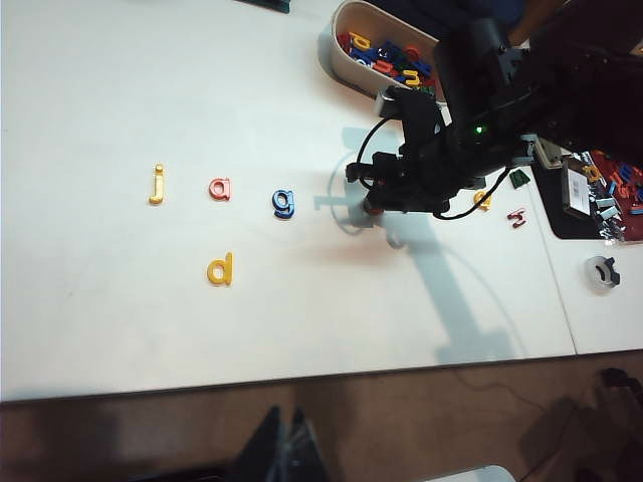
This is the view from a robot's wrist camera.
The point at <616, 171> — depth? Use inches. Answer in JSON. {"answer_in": 29.1}
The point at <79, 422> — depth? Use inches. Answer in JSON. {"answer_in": 36.0}
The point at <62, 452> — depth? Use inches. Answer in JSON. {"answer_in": 34.9}
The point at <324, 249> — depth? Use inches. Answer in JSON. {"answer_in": 19.6}
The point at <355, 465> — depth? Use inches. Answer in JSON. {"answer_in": 45.5}
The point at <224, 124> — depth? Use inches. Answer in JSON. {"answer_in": 20.0}
